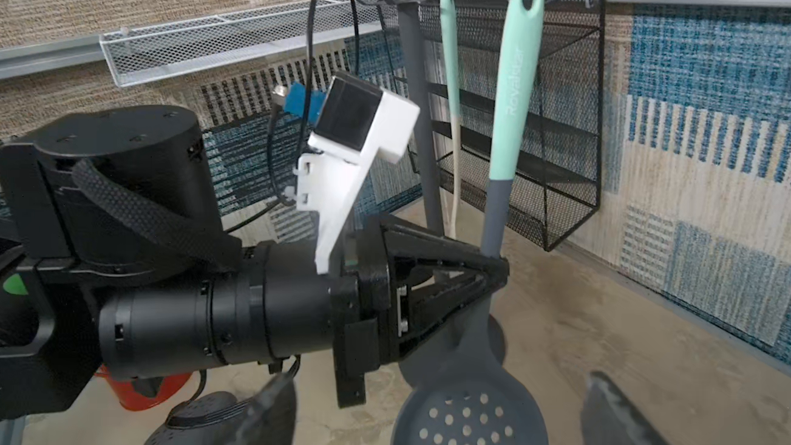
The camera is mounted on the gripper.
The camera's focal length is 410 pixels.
[request] Move the jaws to point at the teal handle at (526, 19): how far each way?
[reply] Adjust 0.042 meters right and 0.058 meters up.
[request] Along the direction of approach, how far does the teal handle at (526, 19) lie ahead of the tips?
[reply] 0.157 meters from the fingertips.
